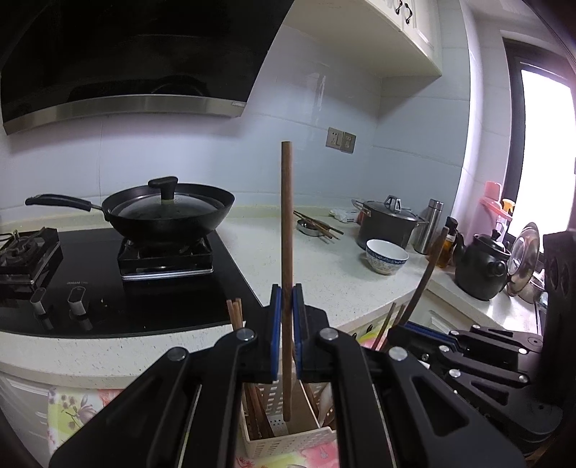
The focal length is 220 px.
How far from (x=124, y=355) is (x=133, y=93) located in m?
0.624

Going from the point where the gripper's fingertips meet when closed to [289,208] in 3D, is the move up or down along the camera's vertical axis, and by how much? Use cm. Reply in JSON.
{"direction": "up", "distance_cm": 5.1}

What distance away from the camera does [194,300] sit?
1.217ft

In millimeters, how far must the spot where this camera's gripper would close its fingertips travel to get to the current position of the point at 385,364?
75

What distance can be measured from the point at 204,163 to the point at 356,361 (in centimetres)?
77.5

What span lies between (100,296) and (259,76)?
2.695ft

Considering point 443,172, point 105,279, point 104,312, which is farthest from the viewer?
point 443,172

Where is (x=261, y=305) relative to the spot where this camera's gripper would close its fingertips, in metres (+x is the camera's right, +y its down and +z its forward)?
(-0.046, 0.092, 0.265)

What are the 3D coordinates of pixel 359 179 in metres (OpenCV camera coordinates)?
(0.383, -0.304, 1.100)

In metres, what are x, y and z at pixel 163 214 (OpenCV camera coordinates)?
(-0.246, -0.044, 0.395)

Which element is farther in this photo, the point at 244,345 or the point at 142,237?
the point at 142,237

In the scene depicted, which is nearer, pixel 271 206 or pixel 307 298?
pixel 307 298

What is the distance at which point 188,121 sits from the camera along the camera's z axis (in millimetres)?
616

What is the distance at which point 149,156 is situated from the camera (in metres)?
0.598

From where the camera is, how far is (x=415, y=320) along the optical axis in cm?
67.9

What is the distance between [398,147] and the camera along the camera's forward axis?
3.011 ft

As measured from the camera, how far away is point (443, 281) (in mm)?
599

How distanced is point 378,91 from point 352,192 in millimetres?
589

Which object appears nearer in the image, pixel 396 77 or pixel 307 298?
pixel 307 298

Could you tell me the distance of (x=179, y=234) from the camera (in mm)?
378

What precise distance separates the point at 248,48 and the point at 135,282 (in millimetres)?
634

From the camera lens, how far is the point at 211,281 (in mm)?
437

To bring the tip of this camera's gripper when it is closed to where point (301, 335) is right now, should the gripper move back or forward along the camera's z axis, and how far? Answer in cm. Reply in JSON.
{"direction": "back", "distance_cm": 4.8}

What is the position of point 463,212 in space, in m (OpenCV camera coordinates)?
(0.859, -0.120, 0.823)

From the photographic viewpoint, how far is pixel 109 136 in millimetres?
491

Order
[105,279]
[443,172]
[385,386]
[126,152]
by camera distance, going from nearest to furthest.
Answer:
[385,386]
[105,279]
[126,152]
[443,172]

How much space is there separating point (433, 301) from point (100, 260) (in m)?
0.988
